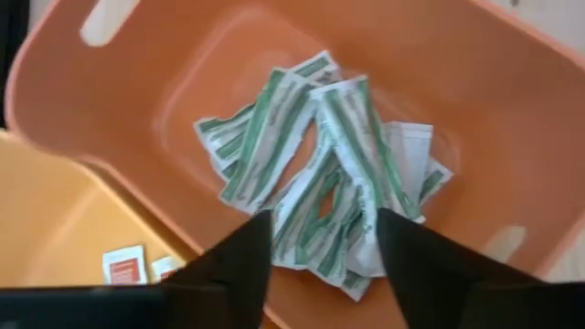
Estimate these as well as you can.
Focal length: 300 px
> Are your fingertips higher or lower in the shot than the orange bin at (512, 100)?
lower
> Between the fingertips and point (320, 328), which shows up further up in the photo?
the fingertips
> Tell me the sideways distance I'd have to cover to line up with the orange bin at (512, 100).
right by 73 mm
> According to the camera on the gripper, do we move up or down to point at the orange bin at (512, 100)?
up
